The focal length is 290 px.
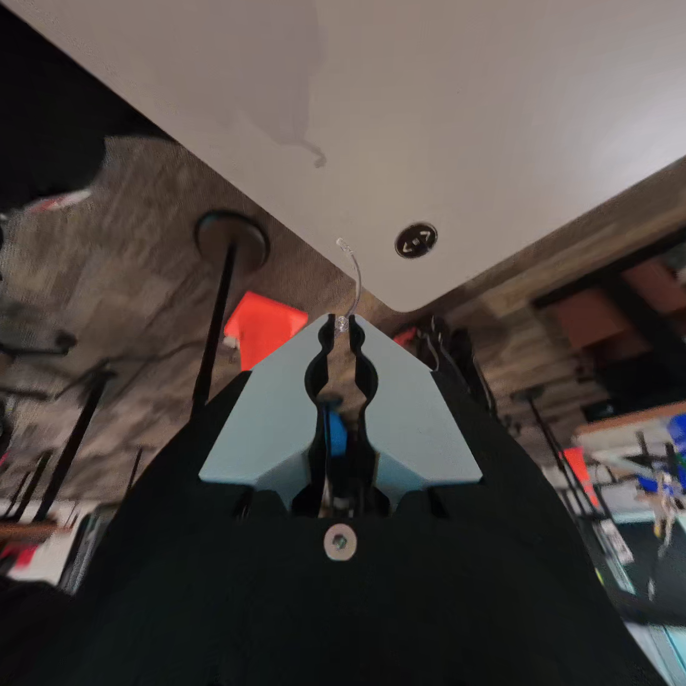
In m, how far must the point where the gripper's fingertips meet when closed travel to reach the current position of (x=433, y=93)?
0.136

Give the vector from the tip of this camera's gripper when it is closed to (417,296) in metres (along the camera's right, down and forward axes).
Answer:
(0.076, -0.034, 0.139)

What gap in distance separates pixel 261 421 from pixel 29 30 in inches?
13.95

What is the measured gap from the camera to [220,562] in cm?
4.8

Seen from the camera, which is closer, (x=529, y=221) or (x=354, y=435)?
(x=529, y=221)

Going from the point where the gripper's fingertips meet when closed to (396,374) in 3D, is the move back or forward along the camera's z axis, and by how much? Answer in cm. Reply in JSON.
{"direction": "back", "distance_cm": 5.9}

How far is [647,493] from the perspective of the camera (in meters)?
2.549

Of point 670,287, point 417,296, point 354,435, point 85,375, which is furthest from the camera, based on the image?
point 354,435

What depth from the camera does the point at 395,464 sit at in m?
0.067

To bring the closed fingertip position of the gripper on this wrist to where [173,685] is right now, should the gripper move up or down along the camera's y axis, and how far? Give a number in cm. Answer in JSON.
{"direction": "down", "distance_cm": 5.7}

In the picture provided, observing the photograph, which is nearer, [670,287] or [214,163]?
[214,163]

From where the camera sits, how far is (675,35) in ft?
0.487

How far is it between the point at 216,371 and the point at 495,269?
153.6 cm

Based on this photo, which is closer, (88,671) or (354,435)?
(88,671)

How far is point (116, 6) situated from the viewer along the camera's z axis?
5.01 inches

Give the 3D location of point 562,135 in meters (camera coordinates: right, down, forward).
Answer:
(0.139, -0.131, 0.182)

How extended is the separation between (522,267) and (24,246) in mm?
1829

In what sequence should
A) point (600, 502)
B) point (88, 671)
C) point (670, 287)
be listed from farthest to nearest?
point (600, 502)
point (670, 287)
point (88, 671)

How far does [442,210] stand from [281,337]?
1.073 meters

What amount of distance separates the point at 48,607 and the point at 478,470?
28.9cm

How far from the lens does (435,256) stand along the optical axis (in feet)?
0.831

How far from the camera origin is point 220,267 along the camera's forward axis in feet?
3.447

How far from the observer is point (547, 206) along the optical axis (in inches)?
8.70

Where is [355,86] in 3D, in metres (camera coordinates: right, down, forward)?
(0.007, -0.139, 0.155)

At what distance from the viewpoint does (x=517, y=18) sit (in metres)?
0.140

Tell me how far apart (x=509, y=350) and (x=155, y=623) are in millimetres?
1985

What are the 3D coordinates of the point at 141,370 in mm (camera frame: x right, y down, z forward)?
(-1132, 155, 1616)
